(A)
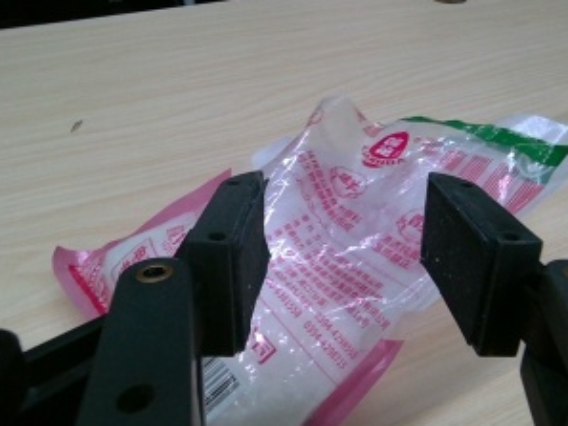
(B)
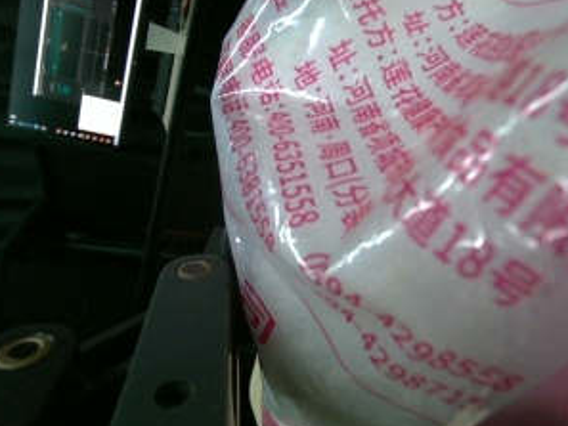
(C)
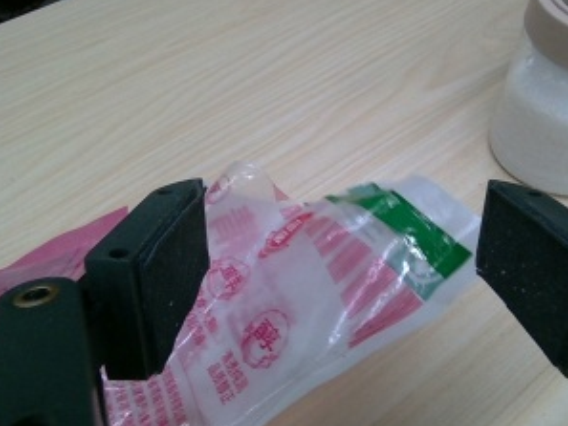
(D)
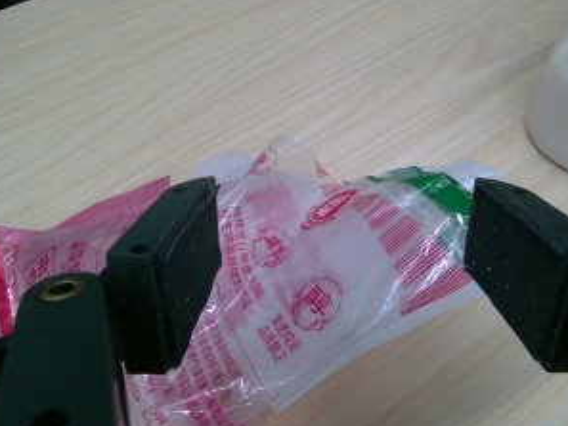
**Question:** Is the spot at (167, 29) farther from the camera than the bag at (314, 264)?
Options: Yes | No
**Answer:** Yes

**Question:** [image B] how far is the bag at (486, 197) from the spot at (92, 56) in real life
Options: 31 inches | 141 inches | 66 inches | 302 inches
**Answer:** 66 inches

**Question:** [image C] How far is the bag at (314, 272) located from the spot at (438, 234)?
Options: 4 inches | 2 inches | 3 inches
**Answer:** 2 inches

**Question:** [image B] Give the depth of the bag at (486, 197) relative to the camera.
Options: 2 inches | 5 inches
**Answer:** 2 inches

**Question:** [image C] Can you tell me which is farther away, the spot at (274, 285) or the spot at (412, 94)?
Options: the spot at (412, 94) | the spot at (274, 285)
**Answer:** the spot at (412, 94)

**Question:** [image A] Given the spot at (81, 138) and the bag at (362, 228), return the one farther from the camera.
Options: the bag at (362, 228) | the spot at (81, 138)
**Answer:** the spot at (81, 138)

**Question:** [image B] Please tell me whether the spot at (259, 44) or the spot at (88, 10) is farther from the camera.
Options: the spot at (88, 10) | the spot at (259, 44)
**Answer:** the spot at (88, 10)

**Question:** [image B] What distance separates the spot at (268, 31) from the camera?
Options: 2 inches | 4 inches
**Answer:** 4 inches

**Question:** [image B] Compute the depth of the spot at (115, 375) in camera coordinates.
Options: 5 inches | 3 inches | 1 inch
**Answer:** 3 inches

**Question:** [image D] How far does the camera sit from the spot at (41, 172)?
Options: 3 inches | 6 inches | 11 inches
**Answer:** 11 inches

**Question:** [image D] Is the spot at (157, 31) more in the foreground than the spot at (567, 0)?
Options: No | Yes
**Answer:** No

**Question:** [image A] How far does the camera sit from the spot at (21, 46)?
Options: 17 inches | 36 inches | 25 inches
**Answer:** 17 inches

